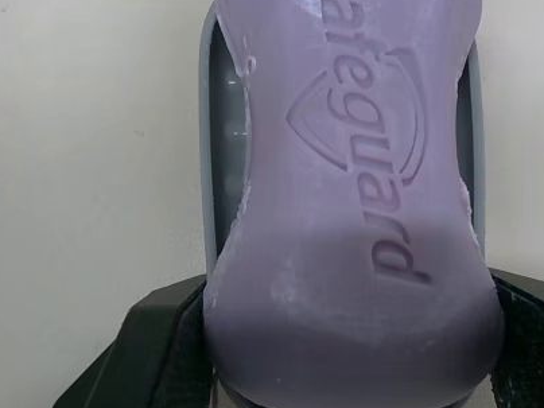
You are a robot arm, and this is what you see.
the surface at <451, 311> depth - 76 mm
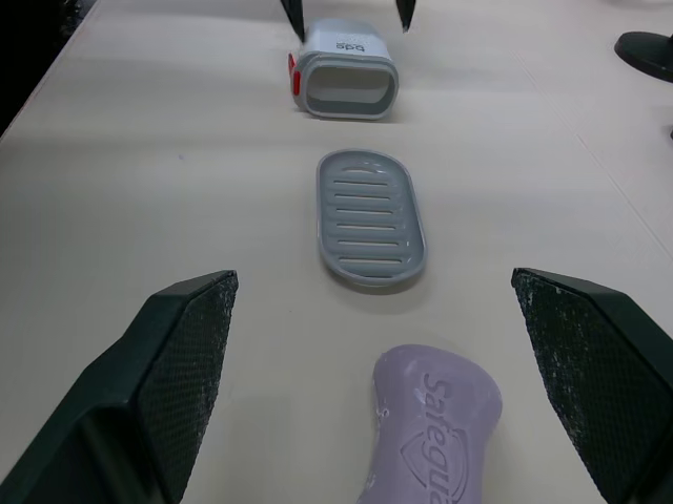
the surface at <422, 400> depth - 139 mm
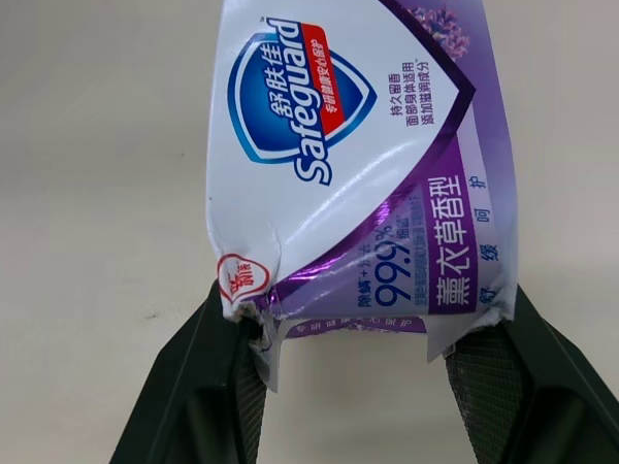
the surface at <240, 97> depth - 84 mm
